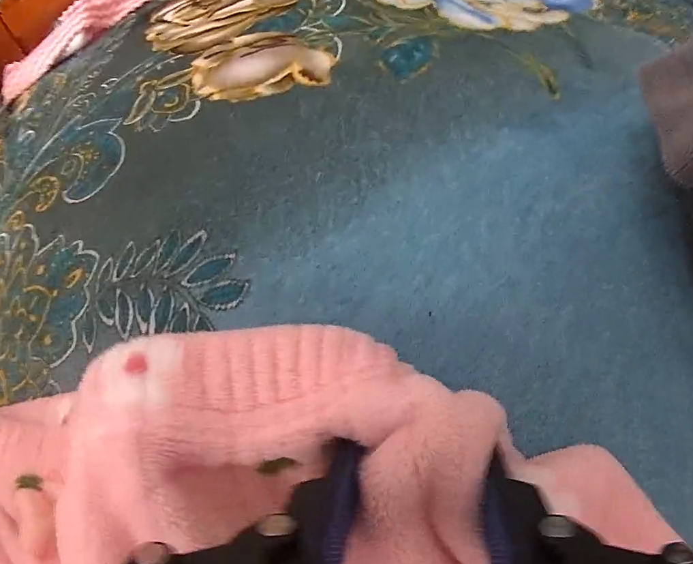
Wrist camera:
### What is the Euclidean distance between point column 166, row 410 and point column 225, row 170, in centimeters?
Around 18.4 cm

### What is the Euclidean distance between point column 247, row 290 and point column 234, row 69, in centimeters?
Around 21.6 cm

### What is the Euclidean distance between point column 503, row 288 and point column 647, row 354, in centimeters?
Around 8.0 cm

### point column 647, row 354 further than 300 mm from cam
No

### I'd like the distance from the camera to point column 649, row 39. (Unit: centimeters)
Around 27.7 cm

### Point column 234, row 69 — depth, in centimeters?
Around 31.1 cm

